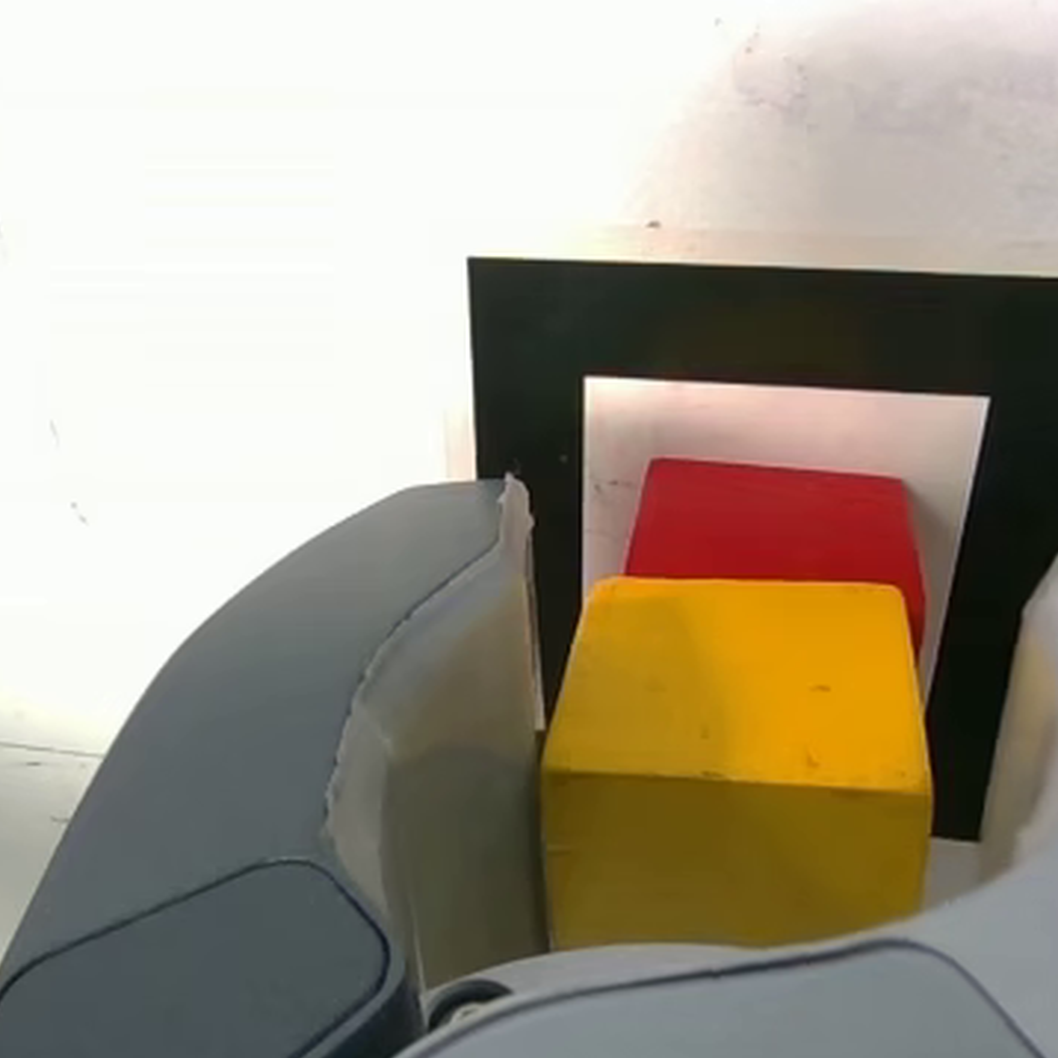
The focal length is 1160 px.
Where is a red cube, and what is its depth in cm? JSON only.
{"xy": [778, 515], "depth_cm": 17.0}
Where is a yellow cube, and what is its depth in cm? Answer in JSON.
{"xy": [734, 763], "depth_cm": 11.9}
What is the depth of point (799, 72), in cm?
15.3
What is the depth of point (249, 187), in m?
0.176
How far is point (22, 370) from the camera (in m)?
0.201
